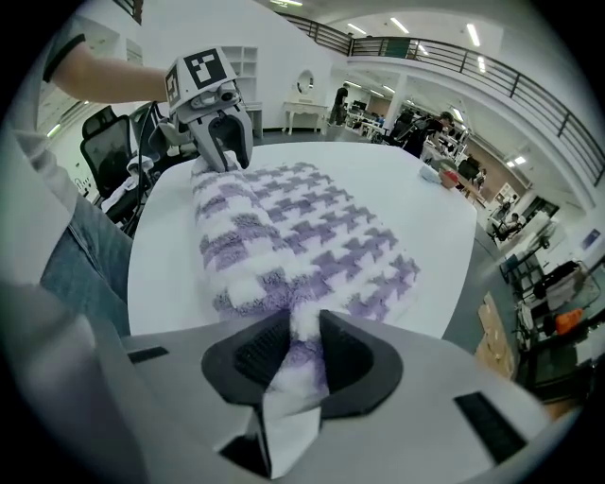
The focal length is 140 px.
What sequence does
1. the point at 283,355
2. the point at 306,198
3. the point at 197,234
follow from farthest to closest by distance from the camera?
the point at 306,198 > the point at 197,234 > the point at 283,355

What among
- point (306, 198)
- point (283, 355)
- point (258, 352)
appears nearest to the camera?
point (258, 352)

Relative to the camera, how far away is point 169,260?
0.393 ft

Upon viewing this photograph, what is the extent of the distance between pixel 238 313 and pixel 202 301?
3.7cm

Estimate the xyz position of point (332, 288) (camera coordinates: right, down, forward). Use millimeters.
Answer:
(27, 39, 123)

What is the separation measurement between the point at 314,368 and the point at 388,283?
0.11 m

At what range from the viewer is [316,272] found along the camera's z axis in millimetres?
131

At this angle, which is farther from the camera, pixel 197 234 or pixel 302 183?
pixel 302 183

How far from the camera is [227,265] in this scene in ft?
0.36

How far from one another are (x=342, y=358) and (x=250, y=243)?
0.366 ft

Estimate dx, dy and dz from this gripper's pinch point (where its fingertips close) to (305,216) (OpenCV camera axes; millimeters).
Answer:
(11, -87, 66)

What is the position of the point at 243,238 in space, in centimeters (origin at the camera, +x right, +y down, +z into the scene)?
(-5.2, -0.6, 12.2)

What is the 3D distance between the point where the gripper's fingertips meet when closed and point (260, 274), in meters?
0.04

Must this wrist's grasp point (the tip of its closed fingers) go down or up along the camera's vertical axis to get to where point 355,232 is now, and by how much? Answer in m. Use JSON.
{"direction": "up", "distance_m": 0.069}

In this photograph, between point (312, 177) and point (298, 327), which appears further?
point (312, 177)

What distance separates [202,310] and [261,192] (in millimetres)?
163

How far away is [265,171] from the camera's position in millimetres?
231

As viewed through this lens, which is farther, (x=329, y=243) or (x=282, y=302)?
(x=329, y=243)

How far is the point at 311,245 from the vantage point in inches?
5.85

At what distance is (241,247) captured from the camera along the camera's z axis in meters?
0.12

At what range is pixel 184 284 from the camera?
10.9 centimetres

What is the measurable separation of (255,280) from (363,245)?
120mm

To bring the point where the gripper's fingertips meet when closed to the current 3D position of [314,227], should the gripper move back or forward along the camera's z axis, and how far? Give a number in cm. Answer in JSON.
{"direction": "forward", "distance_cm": 5.7}

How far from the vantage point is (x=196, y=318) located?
9.4 cm

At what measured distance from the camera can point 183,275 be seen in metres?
0.11

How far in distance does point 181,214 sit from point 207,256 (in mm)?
103

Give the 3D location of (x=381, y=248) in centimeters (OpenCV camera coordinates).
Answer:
(9.3, 0.4, 15.7)
